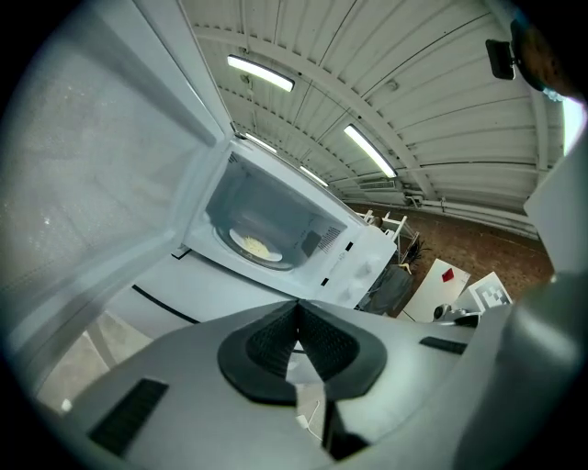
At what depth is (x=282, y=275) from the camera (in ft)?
1.09

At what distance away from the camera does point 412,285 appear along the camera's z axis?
174.3 cm

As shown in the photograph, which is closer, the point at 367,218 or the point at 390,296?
the point at 390,296

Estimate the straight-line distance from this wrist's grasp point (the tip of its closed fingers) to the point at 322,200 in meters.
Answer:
0.20

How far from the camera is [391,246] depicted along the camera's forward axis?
0.941 ft

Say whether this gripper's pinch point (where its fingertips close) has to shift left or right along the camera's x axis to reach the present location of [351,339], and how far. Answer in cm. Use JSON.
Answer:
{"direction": "right", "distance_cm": 2.0}

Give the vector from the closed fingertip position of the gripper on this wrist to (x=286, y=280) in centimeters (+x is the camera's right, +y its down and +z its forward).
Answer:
(-2.6, 5.7, 21.2)

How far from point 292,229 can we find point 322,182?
429.5 centimetres

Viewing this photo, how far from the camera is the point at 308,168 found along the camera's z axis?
13.907 feet

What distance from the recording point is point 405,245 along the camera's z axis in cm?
224.3

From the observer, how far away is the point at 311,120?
2447 mm

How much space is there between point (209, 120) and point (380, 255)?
14.96 inches

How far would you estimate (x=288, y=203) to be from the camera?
50.1cm

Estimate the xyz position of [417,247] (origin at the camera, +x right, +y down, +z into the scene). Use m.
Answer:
(2.238, 0.237, 2.031)

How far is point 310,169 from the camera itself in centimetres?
424.6

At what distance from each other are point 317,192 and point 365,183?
3.82 meters

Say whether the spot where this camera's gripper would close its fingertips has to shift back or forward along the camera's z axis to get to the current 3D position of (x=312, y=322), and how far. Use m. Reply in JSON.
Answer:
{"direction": "back", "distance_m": 0.024}

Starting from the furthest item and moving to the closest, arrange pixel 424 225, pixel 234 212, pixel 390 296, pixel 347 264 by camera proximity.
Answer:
pixel 424 225
pixel 390 296
pixel 234 212
pixel 347 264

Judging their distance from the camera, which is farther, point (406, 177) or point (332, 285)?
point (406, 177)

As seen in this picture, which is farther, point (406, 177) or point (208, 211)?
point (406, 177)

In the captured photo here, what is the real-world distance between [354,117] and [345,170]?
1786 millimetres

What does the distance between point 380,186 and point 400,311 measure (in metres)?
2.66

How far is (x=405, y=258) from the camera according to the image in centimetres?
210.4

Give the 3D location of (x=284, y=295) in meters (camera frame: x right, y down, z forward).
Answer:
(-0.025, 0.160, 0.347)

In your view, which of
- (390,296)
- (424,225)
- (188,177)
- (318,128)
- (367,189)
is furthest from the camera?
(367,189)

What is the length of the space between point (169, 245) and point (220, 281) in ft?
0.40

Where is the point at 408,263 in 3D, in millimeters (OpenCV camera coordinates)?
(2000, 518, 2007)
